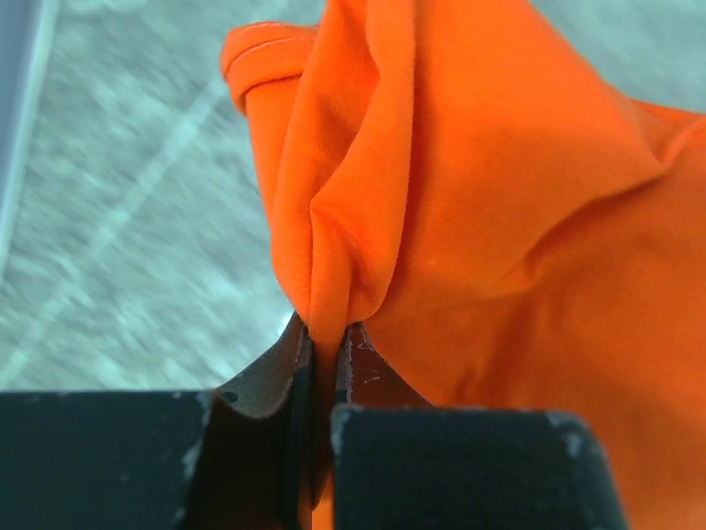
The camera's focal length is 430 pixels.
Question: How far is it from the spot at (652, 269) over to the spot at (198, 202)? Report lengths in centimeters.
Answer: 18.9 centimetres.

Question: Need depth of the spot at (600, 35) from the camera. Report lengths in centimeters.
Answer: 15.3 centimetres.

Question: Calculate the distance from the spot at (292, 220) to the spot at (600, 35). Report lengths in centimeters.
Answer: 12.9 centimetres.

